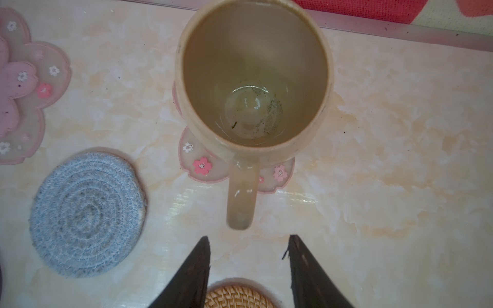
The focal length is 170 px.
(1) How much should the claw move across and up or down to aim at the beige cup located at (271, 112) in millimetres? No need to be exact. Answer in JSON. Use signs: + is right and up.
Solution: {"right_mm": 25, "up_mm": 37}
(2) How do I reposition the tool tip sideways and up or down so it's aimed at the handle located at (244, 169) in millimetres? No need to be exact. Answer in JSON. Use signs: + is right and up.
Solution: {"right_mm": -1, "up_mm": 33}
(3) Depth to the handle located at (244, 169), please. In millimetres, please. No need to be exact. Answer in JSON.
Solution: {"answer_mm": 98}
